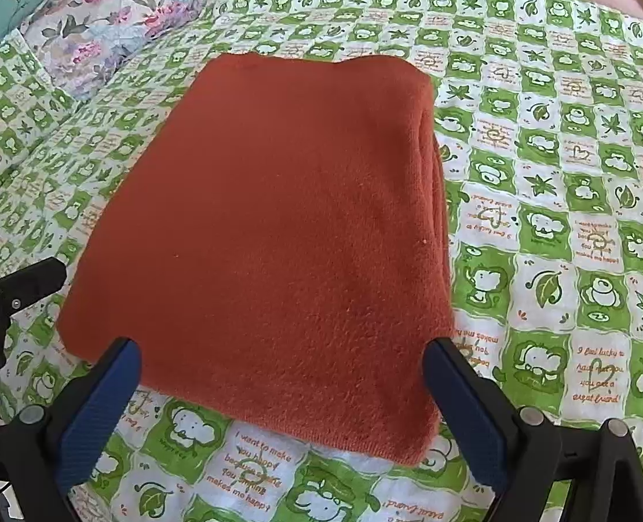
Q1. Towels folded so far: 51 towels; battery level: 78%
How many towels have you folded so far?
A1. You have folded 51 towels so far.

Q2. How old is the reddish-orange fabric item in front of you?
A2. I can't tell its age from the photo.

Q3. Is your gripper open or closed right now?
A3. Your gripper is open.

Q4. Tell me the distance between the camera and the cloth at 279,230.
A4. 19.1 cm

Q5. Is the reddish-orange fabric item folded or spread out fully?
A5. Folded

